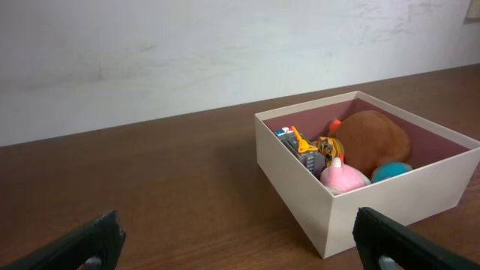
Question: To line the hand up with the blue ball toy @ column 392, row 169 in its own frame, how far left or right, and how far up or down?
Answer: right by 18.1 centimeters; down by 9.1 centimeters

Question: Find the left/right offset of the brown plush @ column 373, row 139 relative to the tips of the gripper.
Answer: right by 17.6 centimeters

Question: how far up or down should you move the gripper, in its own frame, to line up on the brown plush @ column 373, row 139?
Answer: down by 7.3 centimeters

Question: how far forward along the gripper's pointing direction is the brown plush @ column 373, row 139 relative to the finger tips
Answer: 21.4 centimeters

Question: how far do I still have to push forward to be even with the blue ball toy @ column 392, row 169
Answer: 17.1 centimeters

